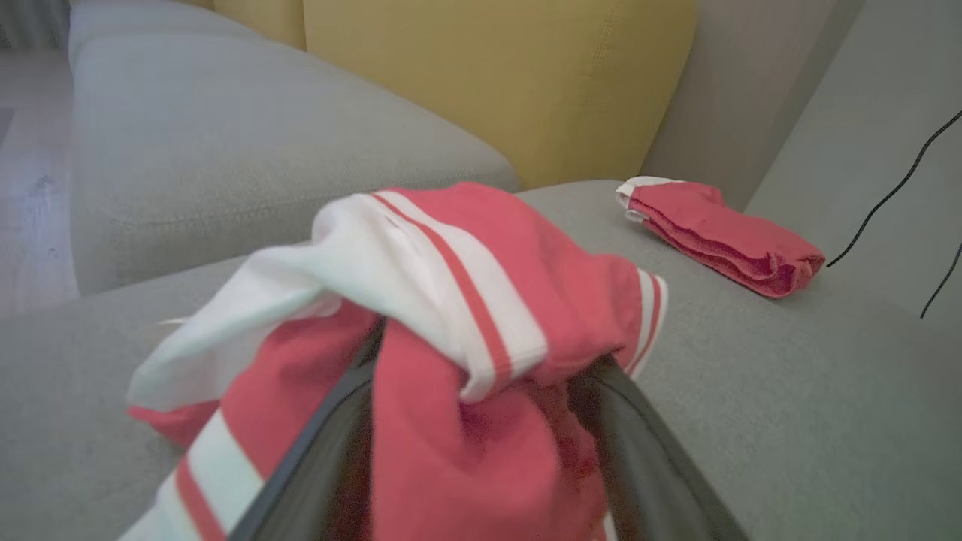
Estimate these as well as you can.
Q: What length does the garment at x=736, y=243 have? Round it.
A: I'd guess 0.17m.
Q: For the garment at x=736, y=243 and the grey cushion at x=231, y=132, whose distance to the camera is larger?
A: Looks like the grey cushion.
